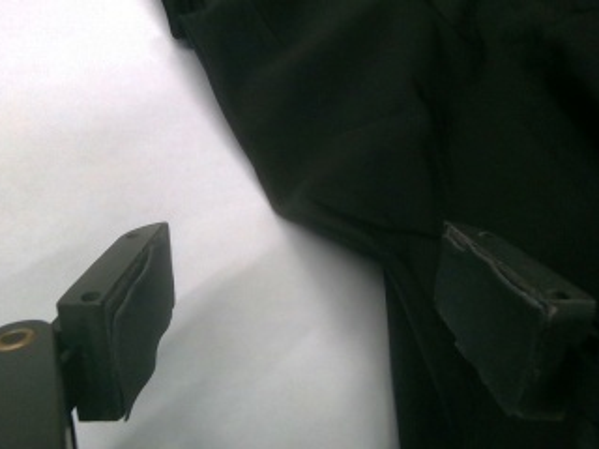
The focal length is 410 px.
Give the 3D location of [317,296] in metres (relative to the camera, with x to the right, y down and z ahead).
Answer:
(0.006, 0.024, 0.136)

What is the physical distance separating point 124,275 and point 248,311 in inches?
2.43

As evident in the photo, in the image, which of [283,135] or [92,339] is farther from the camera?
[283,135]

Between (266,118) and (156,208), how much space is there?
0.05 metres

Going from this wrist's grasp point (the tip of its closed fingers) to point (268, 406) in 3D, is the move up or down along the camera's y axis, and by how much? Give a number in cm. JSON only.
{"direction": "down", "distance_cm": 4.6}

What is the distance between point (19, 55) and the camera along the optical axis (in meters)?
0.15

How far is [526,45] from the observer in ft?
0.69

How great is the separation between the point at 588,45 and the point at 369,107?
12.6 cm

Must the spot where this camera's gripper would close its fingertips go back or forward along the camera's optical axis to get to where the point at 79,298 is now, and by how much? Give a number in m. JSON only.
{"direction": "back", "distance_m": 0.050}

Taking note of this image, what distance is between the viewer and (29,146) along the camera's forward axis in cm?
13.5

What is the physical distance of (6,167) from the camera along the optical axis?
0.13 metres

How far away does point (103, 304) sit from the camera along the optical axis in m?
0.06

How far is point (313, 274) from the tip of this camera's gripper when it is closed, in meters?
0.03

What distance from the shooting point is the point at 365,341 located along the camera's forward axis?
0.13m

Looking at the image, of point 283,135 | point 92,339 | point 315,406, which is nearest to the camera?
point 92,339

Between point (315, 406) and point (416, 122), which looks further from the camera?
point (416, 122)

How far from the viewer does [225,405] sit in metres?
0.12

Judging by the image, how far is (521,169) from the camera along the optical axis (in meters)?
0.18

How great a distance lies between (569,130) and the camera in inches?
7.78

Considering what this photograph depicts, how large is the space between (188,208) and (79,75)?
2.91 inches

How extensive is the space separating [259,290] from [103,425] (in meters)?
0.06

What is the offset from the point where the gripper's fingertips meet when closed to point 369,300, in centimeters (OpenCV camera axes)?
(2.2, 1.6, 1.5)

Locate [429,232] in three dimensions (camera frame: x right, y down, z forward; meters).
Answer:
(0.045, 0.003, 0.145)

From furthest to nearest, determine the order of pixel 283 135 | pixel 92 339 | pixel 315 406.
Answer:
pixel 283 135 → pixel 315 406 → pixel 92 339

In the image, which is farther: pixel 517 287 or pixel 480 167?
pixel 480 167

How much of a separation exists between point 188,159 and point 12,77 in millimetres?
76

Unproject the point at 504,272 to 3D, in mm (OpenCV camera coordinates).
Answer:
(37, 9, 78)
